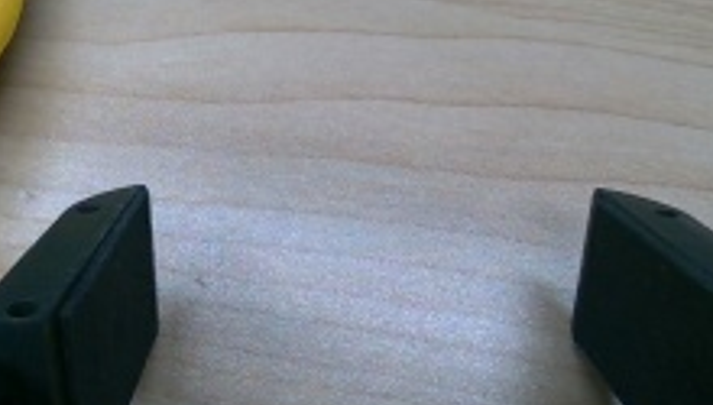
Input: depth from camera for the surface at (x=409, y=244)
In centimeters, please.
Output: I'd estimate 11.6 centimeters.
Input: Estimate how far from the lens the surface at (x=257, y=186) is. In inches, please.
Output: Approximately 4.7 inches.
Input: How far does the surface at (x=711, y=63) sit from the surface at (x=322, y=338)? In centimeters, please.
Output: 9.3 centimeters or so.
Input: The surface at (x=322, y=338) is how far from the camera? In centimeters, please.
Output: Roughly 10.8 centimeters from the viewpoint.
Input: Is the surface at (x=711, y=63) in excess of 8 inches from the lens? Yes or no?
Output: No
